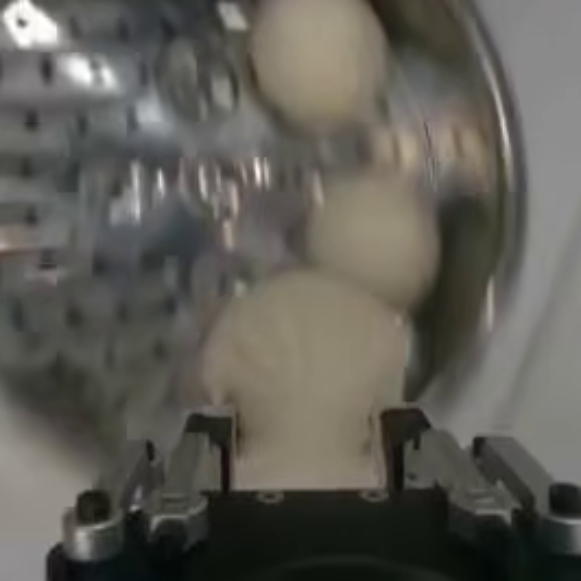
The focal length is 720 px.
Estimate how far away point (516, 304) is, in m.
0.634
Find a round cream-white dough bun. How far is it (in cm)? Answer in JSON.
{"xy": [317, 33], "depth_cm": 36.4}
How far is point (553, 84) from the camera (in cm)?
67.6
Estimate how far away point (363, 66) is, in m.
0.374
